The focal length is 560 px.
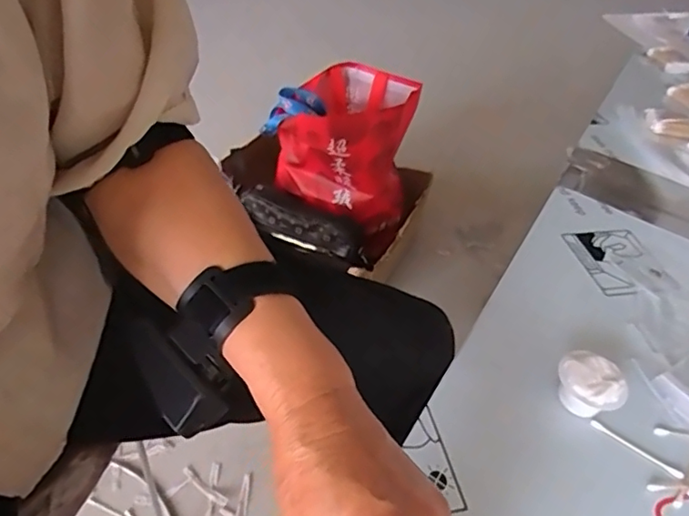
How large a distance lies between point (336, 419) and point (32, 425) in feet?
0.624

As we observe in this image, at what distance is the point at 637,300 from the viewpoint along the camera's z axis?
564 mm

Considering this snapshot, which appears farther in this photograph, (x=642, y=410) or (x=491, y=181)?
(x=491, y=181)

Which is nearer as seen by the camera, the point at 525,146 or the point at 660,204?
the point at 660,204

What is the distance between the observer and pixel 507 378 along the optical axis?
483 mm

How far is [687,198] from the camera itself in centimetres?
72.4

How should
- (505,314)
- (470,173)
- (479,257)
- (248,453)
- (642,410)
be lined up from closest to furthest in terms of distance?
(642,410)
(505,314)
(248,453)
(479,257)
(470,173)

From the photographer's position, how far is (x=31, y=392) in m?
0.319

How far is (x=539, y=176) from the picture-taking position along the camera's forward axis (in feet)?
4.197

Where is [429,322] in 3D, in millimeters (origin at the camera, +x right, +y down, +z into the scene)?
(75, 57, 498)

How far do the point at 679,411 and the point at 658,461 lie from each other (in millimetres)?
57

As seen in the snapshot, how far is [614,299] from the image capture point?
1.845ft

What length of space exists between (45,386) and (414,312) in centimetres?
29.5

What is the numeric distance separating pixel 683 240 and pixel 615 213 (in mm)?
78

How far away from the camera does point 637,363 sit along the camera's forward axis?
50.5cm

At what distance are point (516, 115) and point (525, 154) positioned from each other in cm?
14.7

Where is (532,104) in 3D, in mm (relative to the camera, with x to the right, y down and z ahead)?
(477, -390, 1423)

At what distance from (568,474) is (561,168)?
3.066 ft

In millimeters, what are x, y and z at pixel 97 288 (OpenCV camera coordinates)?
(-164, 20, 375)

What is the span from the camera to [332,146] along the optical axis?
96.1 cm

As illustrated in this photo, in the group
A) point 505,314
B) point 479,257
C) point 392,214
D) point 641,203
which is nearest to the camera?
point 505,314

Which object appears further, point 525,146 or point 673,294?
point 525,146

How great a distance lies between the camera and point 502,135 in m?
1.446
